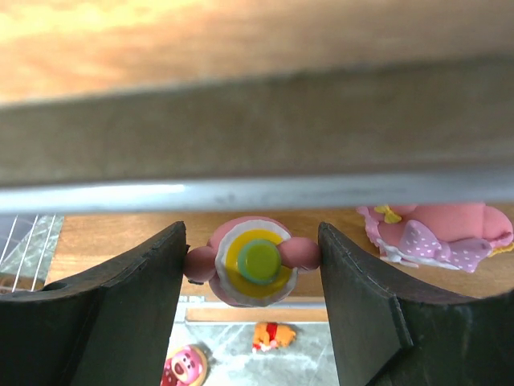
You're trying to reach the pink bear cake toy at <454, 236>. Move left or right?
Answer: Right, as far as I can tell.
